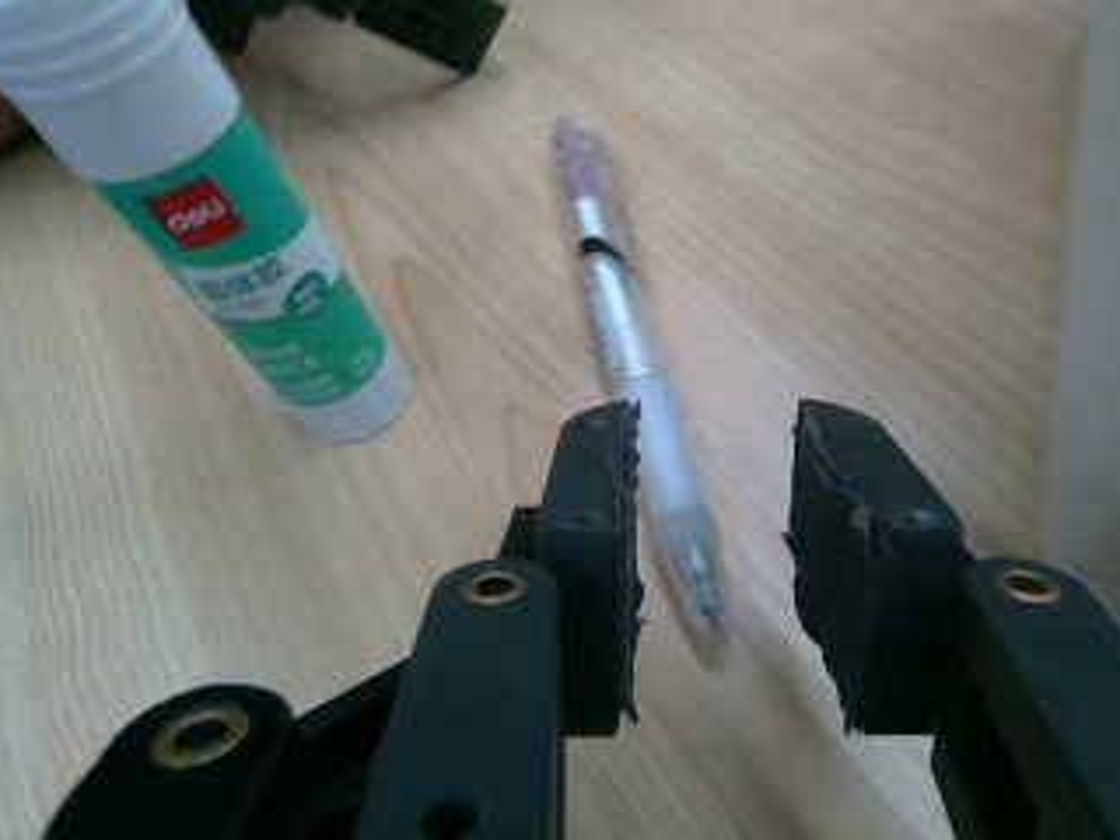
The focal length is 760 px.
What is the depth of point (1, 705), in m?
0.140
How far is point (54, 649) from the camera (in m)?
0.145
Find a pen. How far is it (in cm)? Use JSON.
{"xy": [677, 512], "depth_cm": 14.1}
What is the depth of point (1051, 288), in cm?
16.6
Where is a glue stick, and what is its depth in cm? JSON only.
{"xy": [110, 75], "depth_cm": 9.5}
